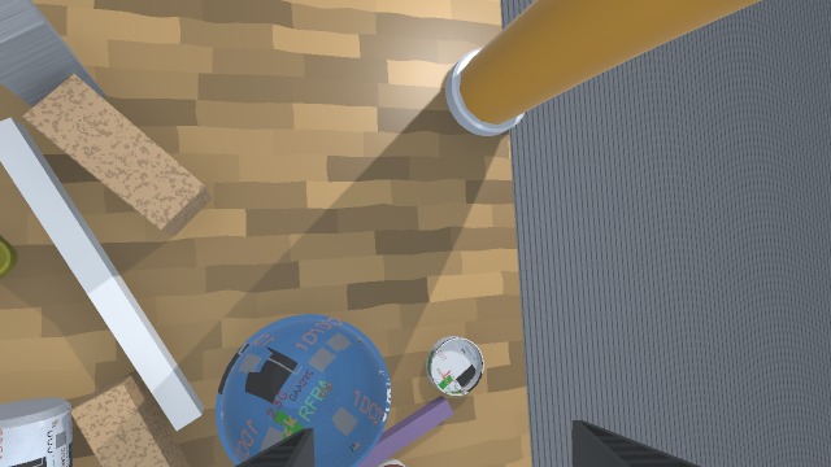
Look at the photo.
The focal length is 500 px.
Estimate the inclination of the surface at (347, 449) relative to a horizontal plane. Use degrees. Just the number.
75
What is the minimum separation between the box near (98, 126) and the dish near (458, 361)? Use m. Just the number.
0.252
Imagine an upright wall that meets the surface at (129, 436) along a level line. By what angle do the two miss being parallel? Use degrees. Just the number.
90
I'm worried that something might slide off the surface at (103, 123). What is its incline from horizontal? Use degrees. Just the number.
0
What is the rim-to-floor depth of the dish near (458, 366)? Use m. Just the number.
0.013
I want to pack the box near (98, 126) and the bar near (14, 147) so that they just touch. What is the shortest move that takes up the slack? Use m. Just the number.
0.016
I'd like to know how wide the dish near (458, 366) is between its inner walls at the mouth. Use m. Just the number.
0.054
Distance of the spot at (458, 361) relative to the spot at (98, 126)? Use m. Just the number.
0.371
